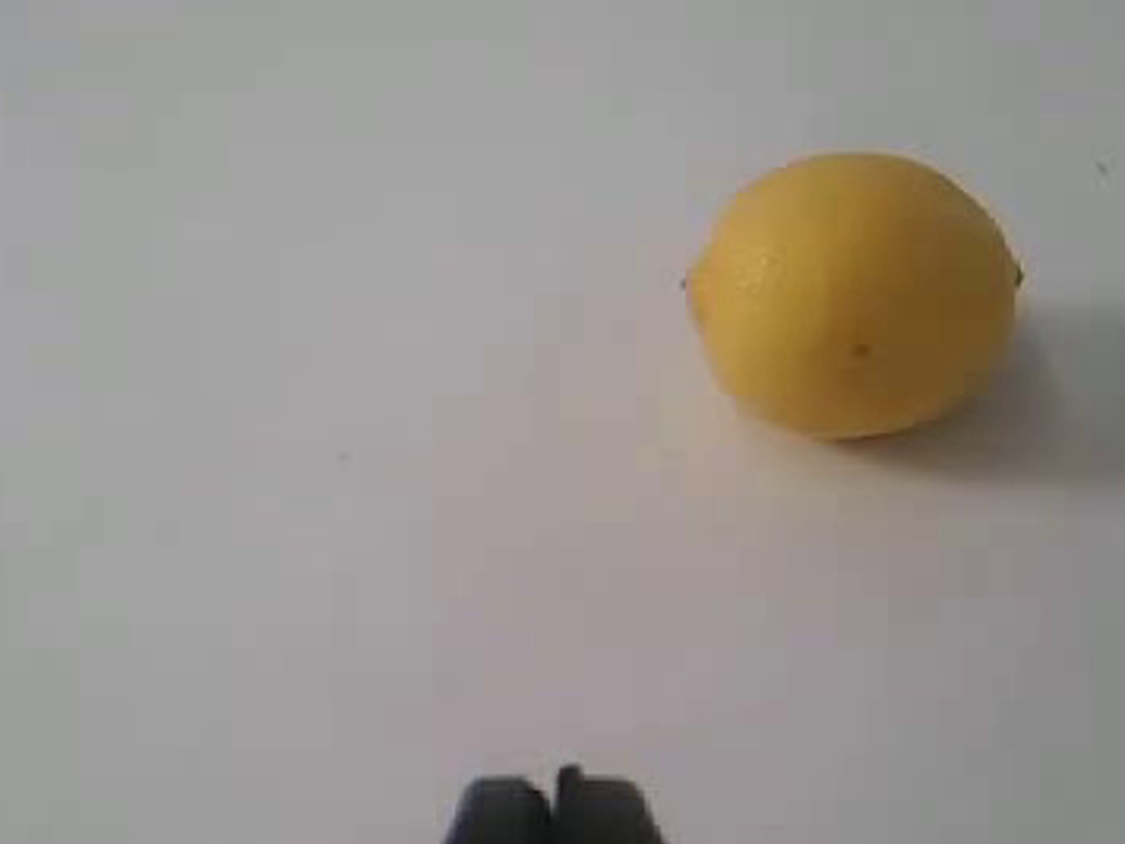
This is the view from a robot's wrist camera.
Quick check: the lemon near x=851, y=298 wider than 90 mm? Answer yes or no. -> no
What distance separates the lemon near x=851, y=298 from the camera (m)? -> The lemon near x=851, y=298 sits about 0.281 m away.
